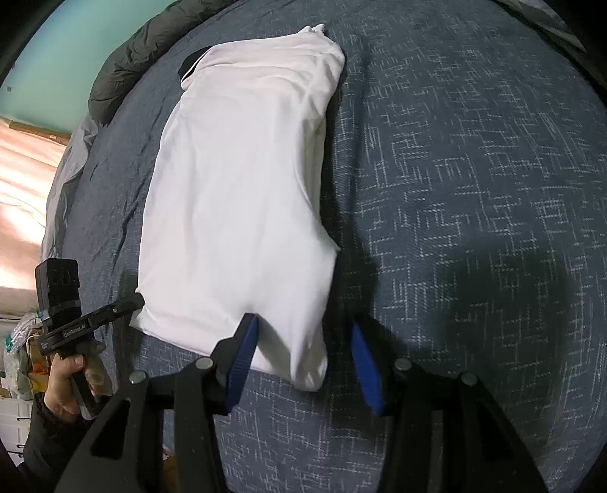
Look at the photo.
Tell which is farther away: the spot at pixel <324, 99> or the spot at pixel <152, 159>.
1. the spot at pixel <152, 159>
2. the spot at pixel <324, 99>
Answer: 1.
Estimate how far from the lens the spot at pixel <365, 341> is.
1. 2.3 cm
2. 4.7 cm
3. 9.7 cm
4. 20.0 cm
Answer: 3.
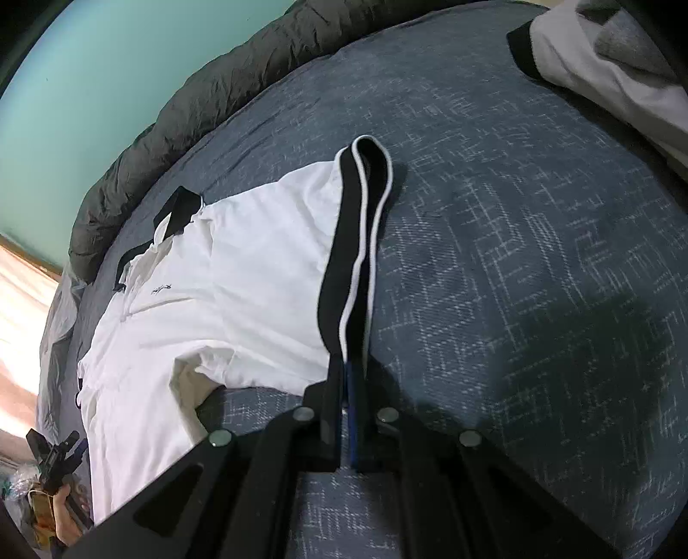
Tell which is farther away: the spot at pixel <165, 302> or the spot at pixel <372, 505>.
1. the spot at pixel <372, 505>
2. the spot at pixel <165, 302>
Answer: 2.
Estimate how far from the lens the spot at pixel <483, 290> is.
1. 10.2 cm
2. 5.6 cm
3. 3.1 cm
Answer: 1.
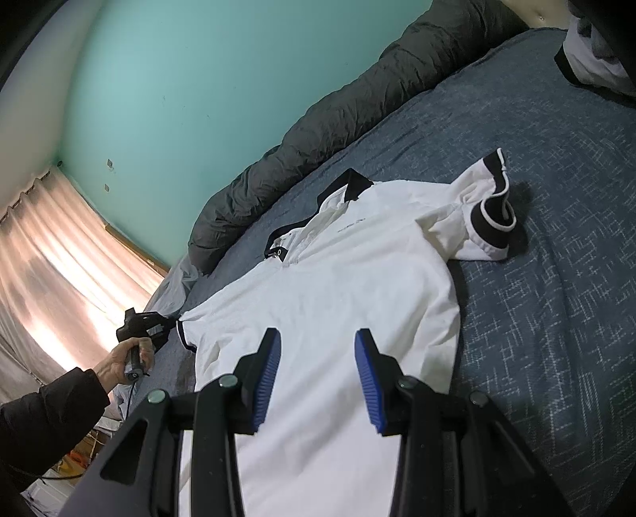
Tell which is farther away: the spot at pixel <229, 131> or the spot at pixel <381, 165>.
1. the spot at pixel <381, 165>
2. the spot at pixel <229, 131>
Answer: 2.
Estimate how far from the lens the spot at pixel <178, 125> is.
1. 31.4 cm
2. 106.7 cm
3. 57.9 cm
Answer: 2.
